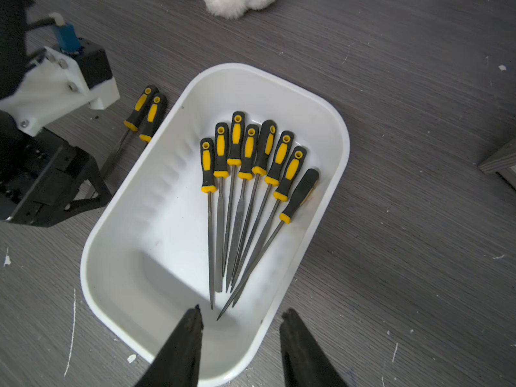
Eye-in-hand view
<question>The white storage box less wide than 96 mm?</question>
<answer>no</answer>
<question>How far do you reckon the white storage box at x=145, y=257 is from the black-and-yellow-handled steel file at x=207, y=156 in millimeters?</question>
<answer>124</answer>
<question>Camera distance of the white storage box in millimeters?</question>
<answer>238</answer>
